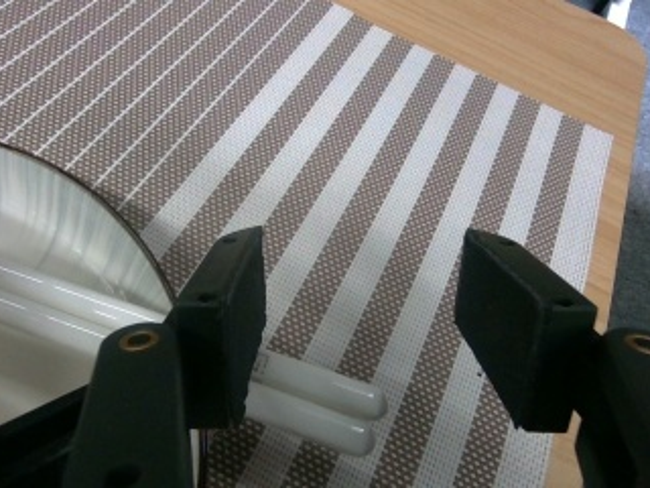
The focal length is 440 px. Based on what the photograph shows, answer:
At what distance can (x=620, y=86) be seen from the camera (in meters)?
0.23

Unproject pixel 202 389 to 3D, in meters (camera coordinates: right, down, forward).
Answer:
(-0.020, 0.024, 0.072)

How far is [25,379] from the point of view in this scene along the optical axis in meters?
0.10

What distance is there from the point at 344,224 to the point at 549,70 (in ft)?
0.49

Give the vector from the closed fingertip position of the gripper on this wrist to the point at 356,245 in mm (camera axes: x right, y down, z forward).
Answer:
(4, -6, 48)

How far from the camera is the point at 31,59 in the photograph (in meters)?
0.17

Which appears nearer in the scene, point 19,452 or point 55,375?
point 19,452

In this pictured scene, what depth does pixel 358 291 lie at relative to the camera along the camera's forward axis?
0.15 meters

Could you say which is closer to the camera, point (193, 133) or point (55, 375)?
point (55, 375)

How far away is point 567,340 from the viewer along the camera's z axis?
71 millimetres

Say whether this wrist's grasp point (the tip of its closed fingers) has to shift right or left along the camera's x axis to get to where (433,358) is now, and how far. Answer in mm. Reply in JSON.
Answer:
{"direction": "right", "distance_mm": 29}

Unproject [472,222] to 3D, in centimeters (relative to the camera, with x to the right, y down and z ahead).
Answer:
(5.8, -0.8, 17.4)

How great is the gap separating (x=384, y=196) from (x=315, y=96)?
0.182ft

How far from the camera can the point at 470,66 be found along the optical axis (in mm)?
217

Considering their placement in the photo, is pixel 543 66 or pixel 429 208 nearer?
pixel 429 208

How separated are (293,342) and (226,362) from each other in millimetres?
71

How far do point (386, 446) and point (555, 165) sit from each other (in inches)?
5.58

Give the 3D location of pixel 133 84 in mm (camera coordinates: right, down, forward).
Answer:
(-78, -65, 177)

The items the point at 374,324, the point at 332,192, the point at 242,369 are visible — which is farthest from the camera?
the point at 332,192

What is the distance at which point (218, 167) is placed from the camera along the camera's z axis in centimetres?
16.6

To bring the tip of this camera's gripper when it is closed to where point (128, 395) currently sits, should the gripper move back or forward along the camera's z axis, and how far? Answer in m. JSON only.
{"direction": "back", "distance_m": 0.057}

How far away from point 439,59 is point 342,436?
18.5cm

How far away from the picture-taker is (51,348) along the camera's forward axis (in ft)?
0.34

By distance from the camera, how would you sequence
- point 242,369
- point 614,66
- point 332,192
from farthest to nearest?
point 614,66 → point 332,192 → point 242,369

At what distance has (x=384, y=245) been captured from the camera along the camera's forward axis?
6.41 inches

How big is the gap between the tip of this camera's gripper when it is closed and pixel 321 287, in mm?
41

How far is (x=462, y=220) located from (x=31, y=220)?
0.15 meters
